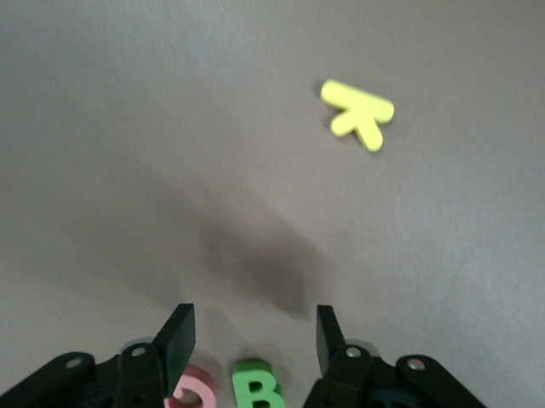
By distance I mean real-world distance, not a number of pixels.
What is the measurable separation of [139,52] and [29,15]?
52 millimetres

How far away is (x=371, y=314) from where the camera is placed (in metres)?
0.170

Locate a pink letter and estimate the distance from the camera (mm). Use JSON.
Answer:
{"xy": [192, 393], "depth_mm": 178}

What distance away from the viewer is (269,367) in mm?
174

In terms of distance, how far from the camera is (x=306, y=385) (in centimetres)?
17.8

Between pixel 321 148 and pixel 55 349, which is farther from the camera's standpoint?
pixel 55 349

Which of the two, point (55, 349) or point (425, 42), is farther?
point (55, 349)

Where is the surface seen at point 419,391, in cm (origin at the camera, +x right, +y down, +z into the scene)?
(4.1, 5.3, 9.4)

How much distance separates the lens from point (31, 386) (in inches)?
3.72

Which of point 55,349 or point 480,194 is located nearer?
point 480,194

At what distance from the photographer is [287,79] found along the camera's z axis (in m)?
0.152

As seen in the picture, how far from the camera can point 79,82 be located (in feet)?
0.510

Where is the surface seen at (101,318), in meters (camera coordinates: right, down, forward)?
(-0.092, 0.059, 0.175)

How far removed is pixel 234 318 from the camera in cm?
17.2

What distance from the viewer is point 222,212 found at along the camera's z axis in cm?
16.3

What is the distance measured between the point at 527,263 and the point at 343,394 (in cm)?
13.5

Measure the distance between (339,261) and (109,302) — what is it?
0.122 meters
